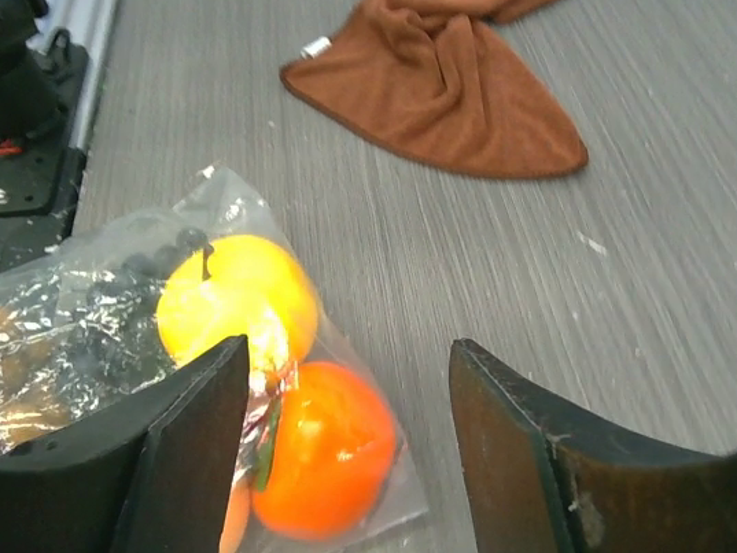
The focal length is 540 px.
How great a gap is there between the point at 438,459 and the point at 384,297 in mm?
110

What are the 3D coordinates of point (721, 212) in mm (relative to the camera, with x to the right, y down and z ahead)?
(257, -47, 396)

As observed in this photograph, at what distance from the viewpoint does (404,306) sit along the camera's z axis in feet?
1.173

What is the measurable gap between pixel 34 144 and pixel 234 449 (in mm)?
408

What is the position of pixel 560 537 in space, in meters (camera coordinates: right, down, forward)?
(0.026, 0.035, 0.071)

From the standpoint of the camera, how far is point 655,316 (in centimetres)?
35.2

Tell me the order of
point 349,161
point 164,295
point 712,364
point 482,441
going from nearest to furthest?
point 482,441 → point 164,295 → point 712,364 → point 349,161

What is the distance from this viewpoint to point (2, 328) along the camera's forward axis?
254 mm

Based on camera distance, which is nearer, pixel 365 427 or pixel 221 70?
pixel 365 427

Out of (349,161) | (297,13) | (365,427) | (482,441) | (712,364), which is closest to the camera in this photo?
(482,441)

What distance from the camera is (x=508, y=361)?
336 mm

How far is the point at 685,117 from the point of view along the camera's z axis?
0.450 metres

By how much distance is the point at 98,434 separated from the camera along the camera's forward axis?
0.262 ft

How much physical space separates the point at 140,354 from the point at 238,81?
311 millimetres

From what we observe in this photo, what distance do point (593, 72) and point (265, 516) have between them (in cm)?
45.0

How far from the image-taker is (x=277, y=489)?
234mm

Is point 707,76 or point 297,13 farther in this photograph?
point 297,13

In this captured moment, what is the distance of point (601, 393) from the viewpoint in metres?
0.324

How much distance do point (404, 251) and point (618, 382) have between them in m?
0.159

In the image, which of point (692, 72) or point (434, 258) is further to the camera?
point (692, 72)

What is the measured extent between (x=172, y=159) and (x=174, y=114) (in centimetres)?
5.5

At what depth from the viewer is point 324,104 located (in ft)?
1.502

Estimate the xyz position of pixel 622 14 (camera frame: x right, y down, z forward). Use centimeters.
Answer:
(24.5, -25.3, 52.5)
